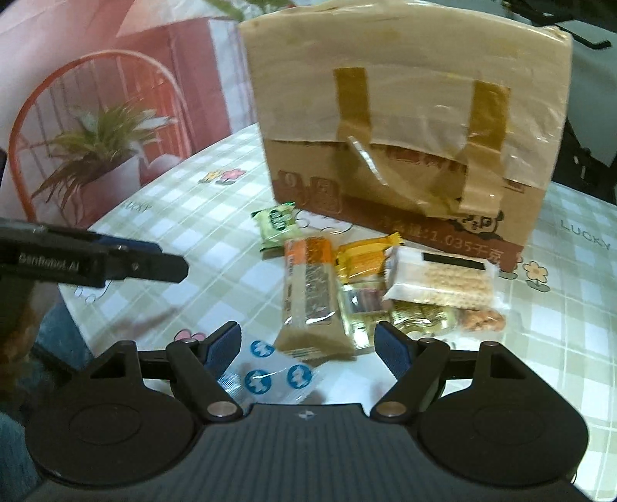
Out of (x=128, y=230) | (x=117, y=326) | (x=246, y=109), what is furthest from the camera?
(x=246, y=109)

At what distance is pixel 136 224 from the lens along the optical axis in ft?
1.239

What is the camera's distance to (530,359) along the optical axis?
158mm

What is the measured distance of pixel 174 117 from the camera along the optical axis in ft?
1.713

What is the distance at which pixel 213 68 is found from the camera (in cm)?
53.6

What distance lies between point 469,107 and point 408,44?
0.061 meters

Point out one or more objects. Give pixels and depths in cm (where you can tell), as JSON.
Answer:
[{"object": "gold-green wrapper", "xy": [418, 315], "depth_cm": 20.2}, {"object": "long orange-and-clear bar wrapper", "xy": [309, 297]}, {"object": "yellow packet", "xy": [366, 257], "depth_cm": 25.0}]

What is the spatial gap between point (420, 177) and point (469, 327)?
0.126 m

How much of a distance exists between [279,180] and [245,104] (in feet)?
1.521

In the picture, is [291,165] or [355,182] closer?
[355,182]

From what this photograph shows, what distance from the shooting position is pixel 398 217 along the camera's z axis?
0.858 ft

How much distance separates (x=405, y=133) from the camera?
20.2cm

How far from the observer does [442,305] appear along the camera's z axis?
0.646 ft

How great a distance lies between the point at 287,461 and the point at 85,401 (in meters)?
0.050

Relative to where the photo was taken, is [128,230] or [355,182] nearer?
[355,182]

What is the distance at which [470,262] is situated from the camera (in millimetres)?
211

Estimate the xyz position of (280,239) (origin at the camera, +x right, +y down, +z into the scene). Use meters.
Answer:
(-0.025, -0.015, 0.281)

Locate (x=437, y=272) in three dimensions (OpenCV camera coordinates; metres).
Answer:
(0.101, 0.014, 0.204)
